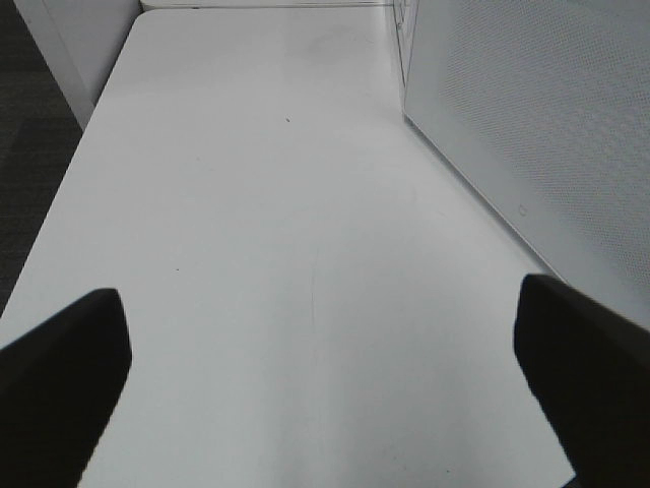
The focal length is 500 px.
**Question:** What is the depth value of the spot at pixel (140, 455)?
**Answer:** 33.4 centimeters

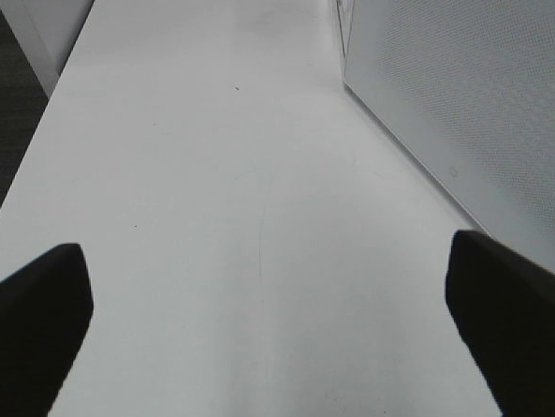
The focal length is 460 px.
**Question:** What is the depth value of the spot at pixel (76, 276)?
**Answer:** 11.5 centimeters

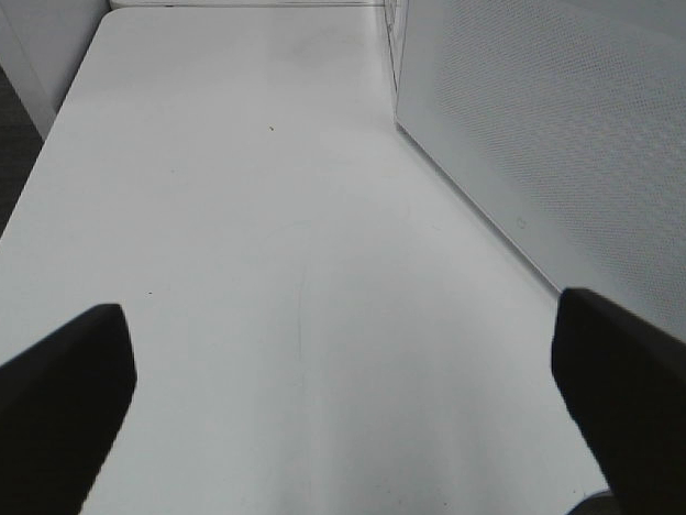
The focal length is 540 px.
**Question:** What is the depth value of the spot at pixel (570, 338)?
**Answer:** 11.6 centimeters

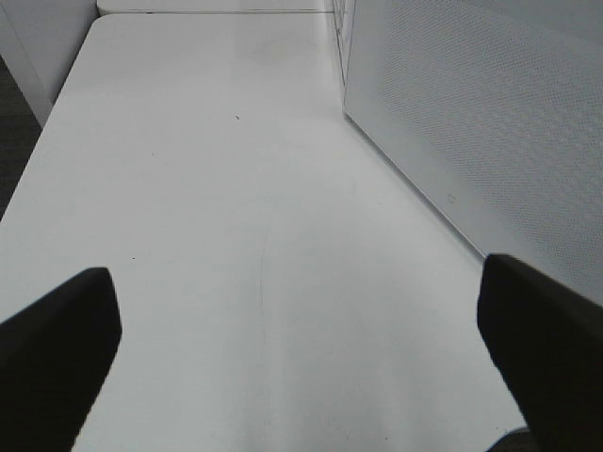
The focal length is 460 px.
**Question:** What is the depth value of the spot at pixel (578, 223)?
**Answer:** 31.1 centimeters

